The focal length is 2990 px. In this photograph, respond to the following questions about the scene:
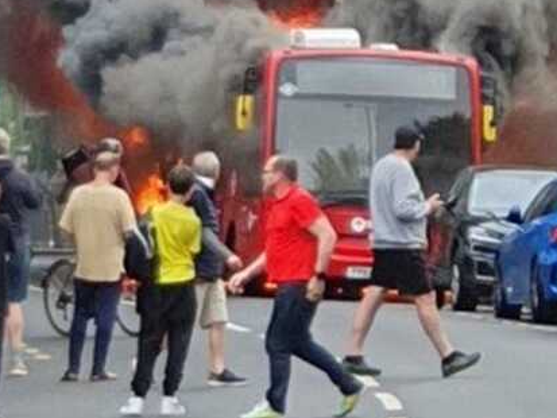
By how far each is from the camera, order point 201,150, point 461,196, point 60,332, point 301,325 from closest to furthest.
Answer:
point 301,325 < point 60,332 < point 461,196 < point 201,150

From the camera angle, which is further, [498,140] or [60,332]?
[498,140]

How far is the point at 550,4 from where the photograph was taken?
4814 cm

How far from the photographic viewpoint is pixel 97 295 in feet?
72.6

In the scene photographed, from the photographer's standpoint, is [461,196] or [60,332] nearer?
[60,332]

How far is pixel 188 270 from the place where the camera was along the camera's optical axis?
1959 cm

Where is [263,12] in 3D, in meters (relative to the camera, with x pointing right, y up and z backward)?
(-0.24, 3.21, -48.82)

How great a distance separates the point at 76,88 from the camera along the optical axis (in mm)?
49472

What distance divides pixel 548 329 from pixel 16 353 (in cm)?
797

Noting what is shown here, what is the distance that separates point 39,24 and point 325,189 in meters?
16.7

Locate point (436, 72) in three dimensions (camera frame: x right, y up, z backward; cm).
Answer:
(193, 167, -3647)

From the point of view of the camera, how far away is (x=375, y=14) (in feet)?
155

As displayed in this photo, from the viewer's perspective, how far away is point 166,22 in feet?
157

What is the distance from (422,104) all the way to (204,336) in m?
10.0

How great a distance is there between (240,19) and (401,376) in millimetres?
24860

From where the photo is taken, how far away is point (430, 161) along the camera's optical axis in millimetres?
36534

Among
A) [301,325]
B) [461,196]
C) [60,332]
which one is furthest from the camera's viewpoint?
[461,196]

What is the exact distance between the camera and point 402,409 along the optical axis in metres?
19.2

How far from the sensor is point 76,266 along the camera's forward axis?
74.8 ft

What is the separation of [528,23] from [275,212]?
2837 cm

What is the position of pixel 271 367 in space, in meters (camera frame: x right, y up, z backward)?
(-0.04, -0.99, -18.69)

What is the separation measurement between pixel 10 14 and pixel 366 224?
17681 mm

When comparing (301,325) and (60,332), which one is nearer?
(301,325)
